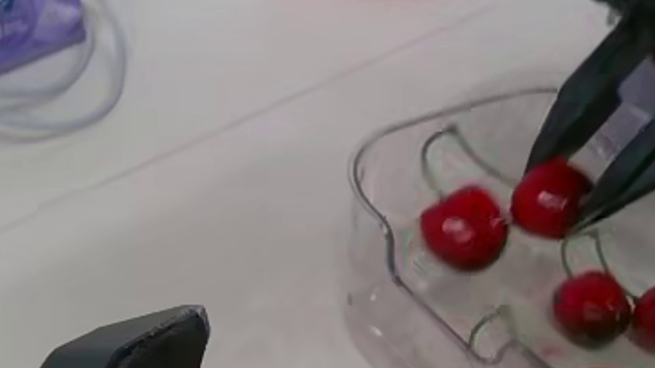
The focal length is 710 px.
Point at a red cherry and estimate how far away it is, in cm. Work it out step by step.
Location: (462, 226)
Edge pixels: (429, 250), (502, 213)
Size in pixels = √((502 - 429)² + (250 - 213)²) = 82 px
Physical size ≈ 3.6 cm
Distance from the camera = focal length · physical size / size in pixels = 710 · 3.6 / 82 = 31.2 cm
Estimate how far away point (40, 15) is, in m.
0.390
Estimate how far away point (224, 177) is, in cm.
35.2
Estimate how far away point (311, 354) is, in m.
0.276
